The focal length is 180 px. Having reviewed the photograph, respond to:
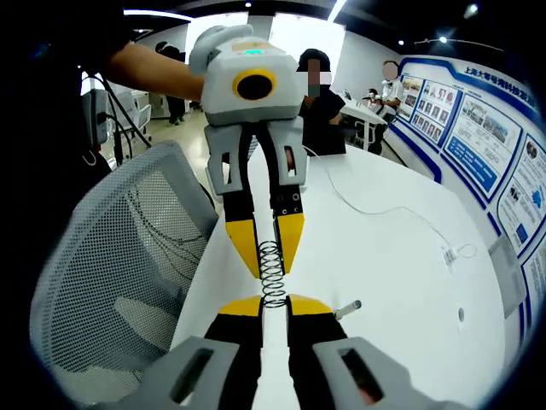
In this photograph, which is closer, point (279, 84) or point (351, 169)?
point (279, 84)

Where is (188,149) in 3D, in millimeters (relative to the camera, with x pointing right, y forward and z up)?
(-1114, 1992, 791)

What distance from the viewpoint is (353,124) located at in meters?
2.018

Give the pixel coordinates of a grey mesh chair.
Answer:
(129, 257)

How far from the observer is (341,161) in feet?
1.831

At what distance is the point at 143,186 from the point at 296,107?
214mm

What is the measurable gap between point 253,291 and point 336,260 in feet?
0.490

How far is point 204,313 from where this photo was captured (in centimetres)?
19.8

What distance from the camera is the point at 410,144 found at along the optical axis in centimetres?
260.6

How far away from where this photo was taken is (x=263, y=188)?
1.297ft

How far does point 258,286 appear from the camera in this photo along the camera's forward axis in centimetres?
24.1

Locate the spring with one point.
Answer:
(271, 272)

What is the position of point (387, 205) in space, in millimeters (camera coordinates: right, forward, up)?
(311, 433, 17)

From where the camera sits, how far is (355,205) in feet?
1.329

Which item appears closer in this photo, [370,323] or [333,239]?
[370,323]

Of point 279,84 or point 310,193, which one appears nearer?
point 279,84

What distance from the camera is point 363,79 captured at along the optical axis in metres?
3.097

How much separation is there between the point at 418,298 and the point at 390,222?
20.4 cm

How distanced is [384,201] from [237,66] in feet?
1.620
